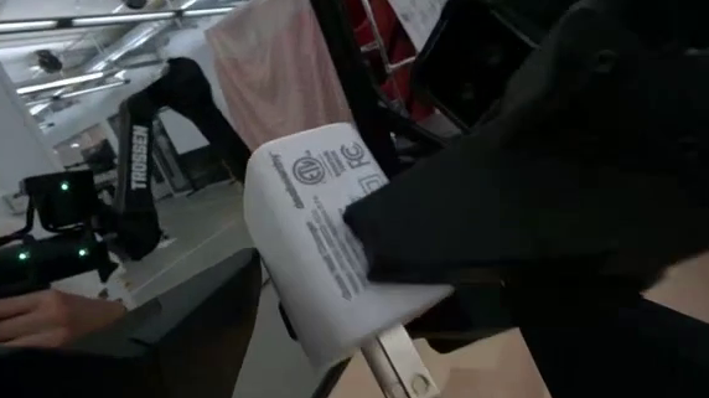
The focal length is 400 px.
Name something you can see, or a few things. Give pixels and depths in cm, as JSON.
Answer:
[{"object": "white power adapter", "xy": [321, 249], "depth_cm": 9.6}]

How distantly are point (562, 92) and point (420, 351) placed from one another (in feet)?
1.305

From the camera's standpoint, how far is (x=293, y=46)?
92.68 inches

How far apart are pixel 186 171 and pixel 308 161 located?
647.8 cm

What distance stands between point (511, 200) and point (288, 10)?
8.319 ft

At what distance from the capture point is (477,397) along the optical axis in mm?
350

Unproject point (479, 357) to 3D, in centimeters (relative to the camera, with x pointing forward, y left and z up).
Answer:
(39.2, -12.0, -15.3)

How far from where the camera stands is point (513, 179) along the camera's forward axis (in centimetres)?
7.5

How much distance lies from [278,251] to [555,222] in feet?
0.201

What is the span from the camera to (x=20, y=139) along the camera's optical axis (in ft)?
7.559

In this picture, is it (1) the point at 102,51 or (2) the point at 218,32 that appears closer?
(2) the point at 218,32

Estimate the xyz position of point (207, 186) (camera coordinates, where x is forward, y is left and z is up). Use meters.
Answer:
(6.203, 2.288, 0.193)

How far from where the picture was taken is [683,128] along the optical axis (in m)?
0.070

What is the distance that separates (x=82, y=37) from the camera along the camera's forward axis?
4.967m

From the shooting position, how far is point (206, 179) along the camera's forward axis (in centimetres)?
611.4

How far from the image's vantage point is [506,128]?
7.5 centimetres

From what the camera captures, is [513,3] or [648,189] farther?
[513,3]

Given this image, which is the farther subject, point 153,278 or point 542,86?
point 153,278
